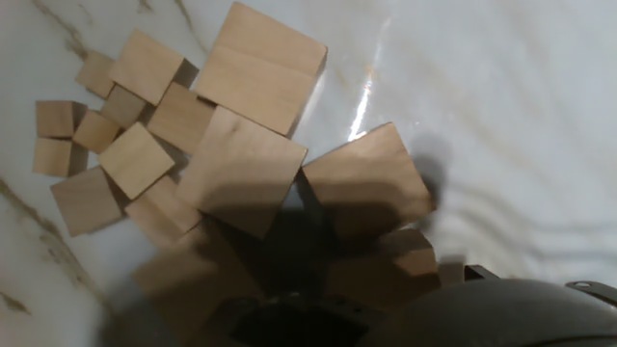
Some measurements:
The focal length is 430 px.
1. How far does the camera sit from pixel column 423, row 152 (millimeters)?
About 259 mm.
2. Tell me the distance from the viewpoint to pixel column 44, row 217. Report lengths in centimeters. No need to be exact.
About 26 cm.
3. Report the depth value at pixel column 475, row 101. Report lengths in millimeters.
About 258 mm.
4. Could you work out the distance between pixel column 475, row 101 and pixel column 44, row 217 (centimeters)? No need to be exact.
About 26 cm.
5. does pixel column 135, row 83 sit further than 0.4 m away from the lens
No.
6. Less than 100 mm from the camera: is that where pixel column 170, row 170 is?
No.
